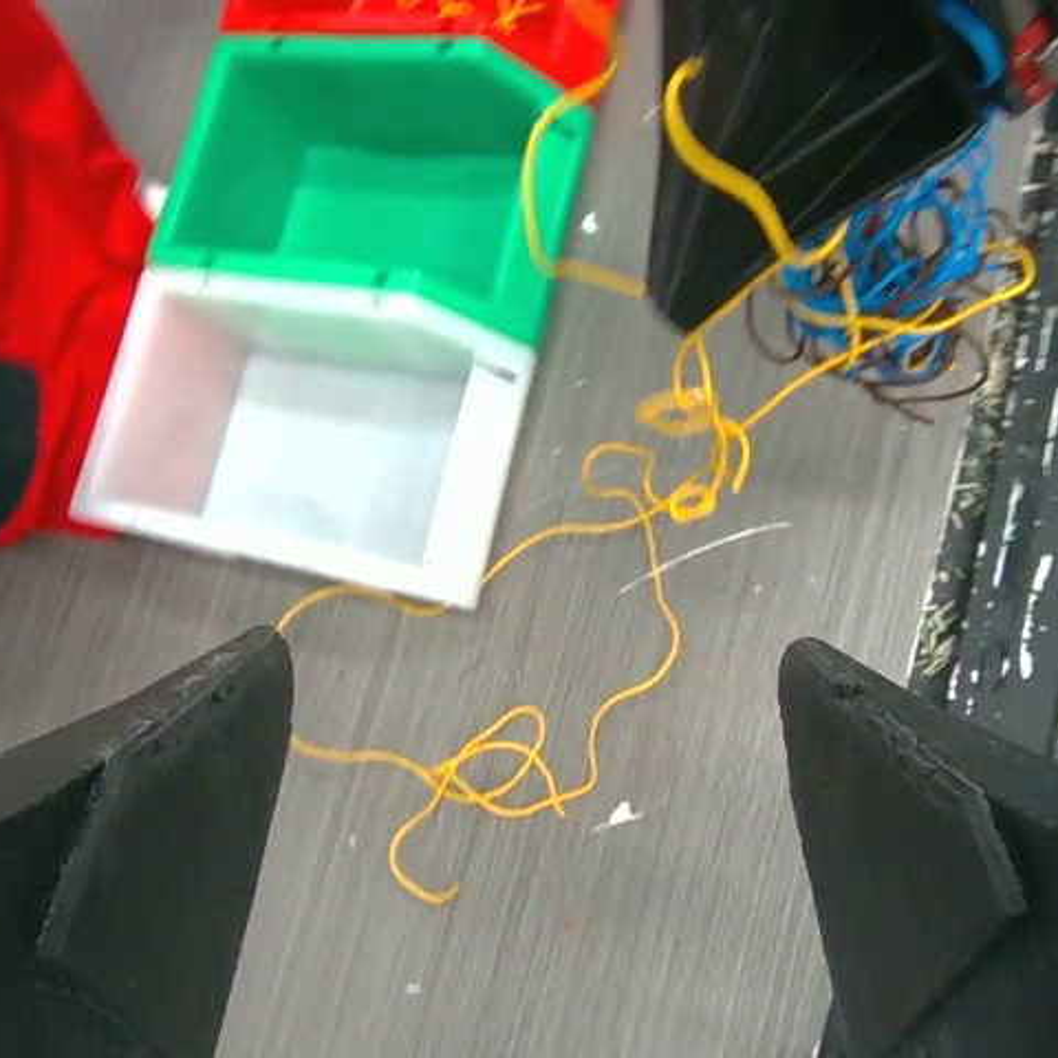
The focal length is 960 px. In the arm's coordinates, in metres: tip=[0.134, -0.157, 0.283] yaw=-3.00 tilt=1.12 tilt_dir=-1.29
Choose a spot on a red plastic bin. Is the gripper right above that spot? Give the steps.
Red plastic bin: pixel (563, 56)
Where the gripper would land: (716, 718)
Offset right in the image ≈ -0.052 m
Offset up in the image ≈ 0.300 m
Image right, in the arm's axes = (cos(yaw), sin(yaw)) = (cos(-3.00), sin(-3.00)) = (-0.990, -0.141)
Image up, in the arm's axes = (-sin(yaw), cos(yaw)) = (0.141, -0.990)
Move = offset right × image right + offset up × image up = -0.052 × (-0.990, -0.141) + 0.300 × (0.141, -0.990) = (0.094, -0.290) m
Goal = tip + move = (0.134, -0.157) + (0.094, -0.290) = (0.228, -0.447) m
Length of the move = √(0.094² + (-0.290)²) = 0.305 m
Lined up (within 0.02 m)? 0.305 ≥ 0.02, so no
